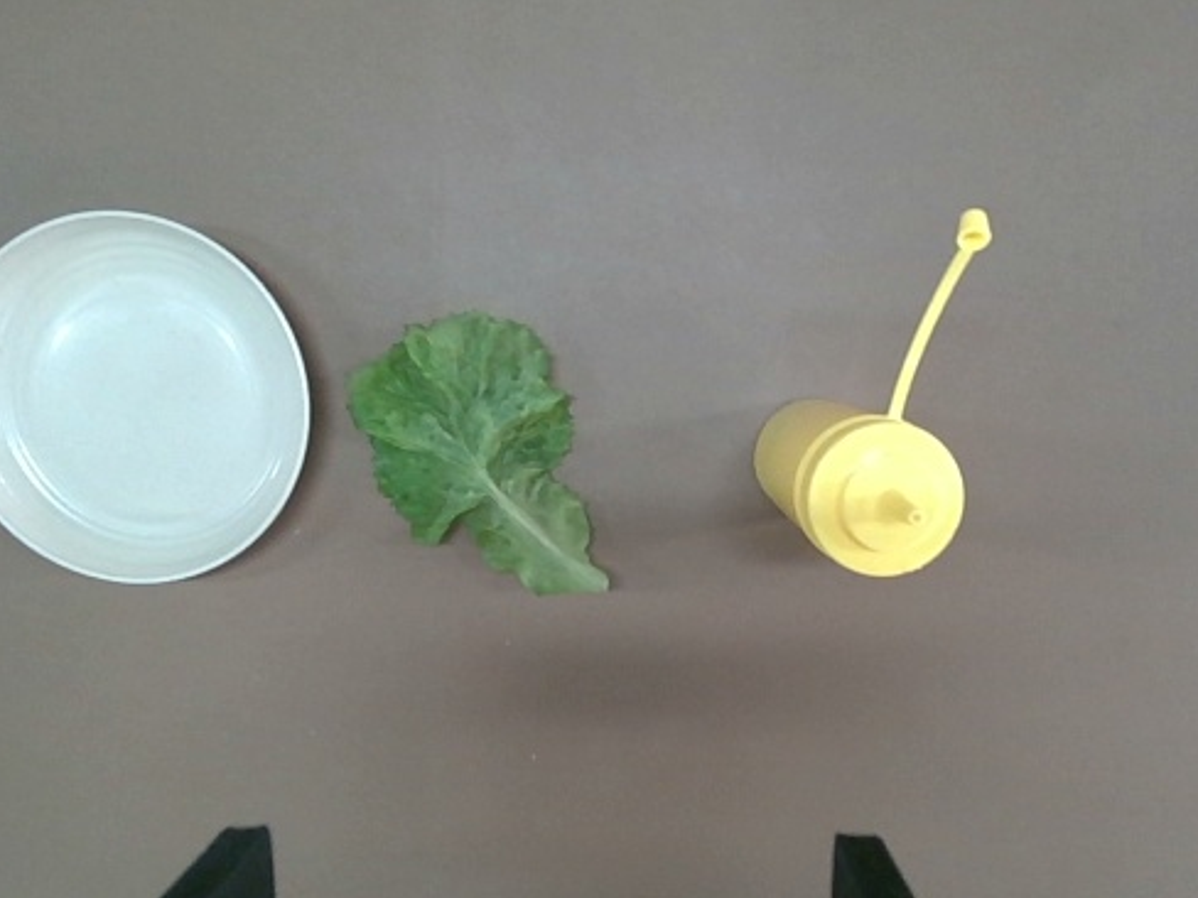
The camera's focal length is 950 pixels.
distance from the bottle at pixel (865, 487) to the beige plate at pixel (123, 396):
408 mm
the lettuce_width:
109 mm
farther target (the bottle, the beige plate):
the beige plate
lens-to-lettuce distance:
512 mm
